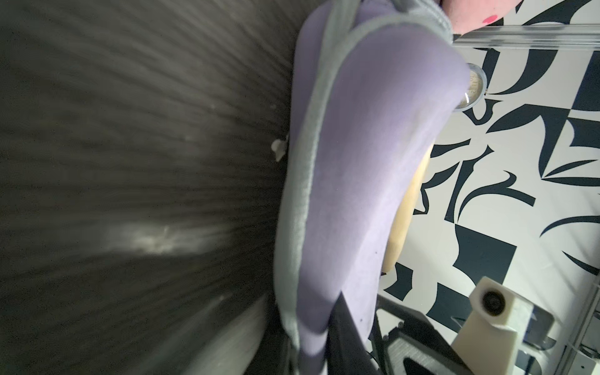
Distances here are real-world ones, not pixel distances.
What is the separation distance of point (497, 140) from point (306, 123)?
2.365 ft

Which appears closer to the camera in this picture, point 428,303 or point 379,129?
point 379,129

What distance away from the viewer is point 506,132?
0.551 m

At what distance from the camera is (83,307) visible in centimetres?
3.8

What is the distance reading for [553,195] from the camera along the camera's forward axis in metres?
0.498

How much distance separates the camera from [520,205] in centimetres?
52.6

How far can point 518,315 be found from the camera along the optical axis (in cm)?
16.4

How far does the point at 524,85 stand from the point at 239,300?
0.795m

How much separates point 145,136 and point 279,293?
0.055 meters

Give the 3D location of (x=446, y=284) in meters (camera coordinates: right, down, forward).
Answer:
(0.395, 0.275, 0.591)

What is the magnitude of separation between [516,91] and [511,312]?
0.627 meters

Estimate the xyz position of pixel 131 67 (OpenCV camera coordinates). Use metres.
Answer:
(-0.029, -0.018, 0.035)

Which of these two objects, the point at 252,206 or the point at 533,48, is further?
the point at 533,48

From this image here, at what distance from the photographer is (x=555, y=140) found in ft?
1.656

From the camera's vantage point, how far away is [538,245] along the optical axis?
504 mm

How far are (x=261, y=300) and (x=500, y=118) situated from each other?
2.432ft

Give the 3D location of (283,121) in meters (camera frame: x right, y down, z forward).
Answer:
(-0.006, -0.016, 0.060)

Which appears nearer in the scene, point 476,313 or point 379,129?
point 379,129

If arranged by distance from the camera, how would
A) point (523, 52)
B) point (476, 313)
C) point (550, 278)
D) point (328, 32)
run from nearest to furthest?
point (328, 32), point (476, 313), point (550, 278), point (523, 52)

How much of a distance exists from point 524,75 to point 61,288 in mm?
833

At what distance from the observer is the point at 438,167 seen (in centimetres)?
62.0

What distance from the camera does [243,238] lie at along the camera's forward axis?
0.065 m

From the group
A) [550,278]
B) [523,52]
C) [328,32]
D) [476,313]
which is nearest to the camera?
[328,32]
